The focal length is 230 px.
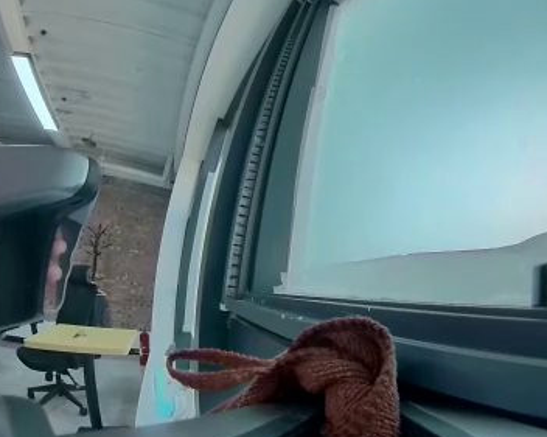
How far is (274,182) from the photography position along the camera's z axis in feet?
1.29

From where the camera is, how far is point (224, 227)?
391 millimetres

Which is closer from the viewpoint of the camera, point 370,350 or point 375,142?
point 370,350

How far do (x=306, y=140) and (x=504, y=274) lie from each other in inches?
15.18

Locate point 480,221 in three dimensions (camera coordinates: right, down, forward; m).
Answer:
(0.133, -0.005, 0.116)

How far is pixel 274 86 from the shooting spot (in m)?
0.46

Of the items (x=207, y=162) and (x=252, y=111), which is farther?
(x=207, y=162)

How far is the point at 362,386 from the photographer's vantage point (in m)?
0.06

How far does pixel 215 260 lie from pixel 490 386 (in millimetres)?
372

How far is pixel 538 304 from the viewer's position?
52mm

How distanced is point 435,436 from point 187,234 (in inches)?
109.95

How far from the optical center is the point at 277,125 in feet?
1.41

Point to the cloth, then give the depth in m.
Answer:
(350, 383), 0.066 m

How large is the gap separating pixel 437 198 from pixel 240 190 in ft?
0.99

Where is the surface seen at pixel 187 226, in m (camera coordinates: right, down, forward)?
(-0.990, 0.068, 2.842)

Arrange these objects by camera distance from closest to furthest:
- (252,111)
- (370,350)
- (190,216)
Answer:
(370,350), (252,111), (190,216)

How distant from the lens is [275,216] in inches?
14.97

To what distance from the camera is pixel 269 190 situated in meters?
0.39
